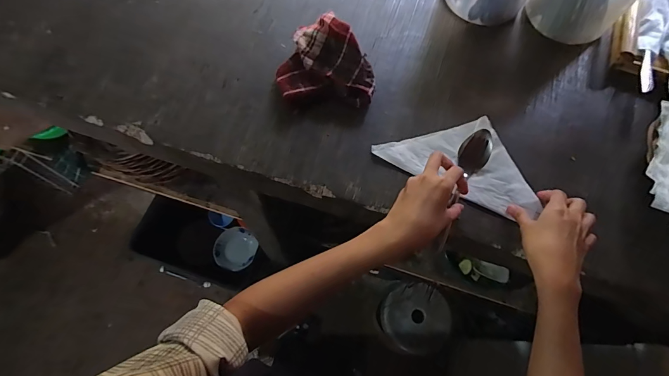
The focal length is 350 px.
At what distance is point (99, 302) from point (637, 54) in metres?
1.71

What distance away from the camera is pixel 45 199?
1.50 m

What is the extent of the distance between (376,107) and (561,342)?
354 millimetres

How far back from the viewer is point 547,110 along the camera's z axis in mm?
529

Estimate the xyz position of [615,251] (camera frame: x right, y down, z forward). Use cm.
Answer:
(35.9, 8.1, 45.0)

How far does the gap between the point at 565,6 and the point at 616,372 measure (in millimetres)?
573

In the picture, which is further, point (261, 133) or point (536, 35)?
point (536, 35)

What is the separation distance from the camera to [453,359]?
1.23m

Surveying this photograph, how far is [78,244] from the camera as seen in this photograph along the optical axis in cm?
147.3

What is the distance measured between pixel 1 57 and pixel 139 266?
102.1 centimetres

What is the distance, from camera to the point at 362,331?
1.30m

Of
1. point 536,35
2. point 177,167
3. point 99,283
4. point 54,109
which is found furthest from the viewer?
point 99,283

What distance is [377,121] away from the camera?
0.51 meters

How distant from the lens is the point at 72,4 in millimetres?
569

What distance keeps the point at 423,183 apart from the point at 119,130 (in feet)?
1.38

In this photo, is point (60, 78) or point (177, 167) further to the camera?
point (177, 167)

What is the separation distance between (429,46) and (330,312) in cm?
106.1

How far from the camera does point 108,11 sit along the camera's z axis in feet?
1.86

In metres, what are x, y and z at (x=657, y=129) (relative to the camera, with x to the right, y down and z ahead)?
(0.444, -0.081, 0.485)

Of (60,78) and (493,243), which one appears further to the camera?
(60,78)

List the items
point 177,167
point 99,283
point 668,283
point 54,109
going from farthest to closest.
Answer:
point 99,283
point 177,167
point 54,109
point 668,283

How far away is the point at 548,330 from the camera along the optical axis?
0.34 metres

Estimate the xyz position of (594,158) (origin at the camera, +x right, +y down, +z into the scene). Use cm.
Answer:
(37.1, -4.2, 50.3)
